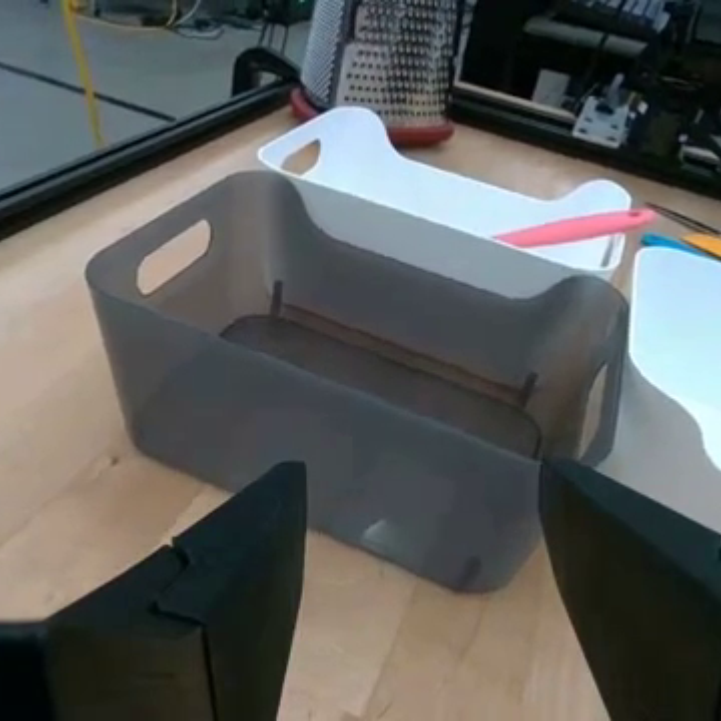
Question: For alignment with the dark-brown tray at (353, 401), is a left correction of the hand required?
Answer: yes

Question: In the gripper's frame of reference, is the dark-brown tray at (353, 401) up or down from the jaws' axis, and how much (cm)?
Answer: down by 2.5 cm

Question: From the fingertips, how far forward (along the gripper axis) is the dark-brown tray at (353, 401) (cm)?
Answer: 9.3 cm

